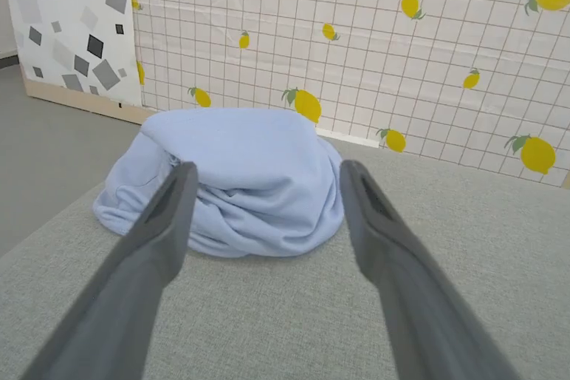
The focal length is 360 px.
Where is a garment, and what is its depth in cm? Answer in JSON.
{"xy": [266, 211], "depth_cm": 29.2}
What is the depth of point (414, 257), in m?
0.073
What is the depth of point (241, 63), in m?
1.075
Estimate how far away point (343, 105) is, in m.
1.020
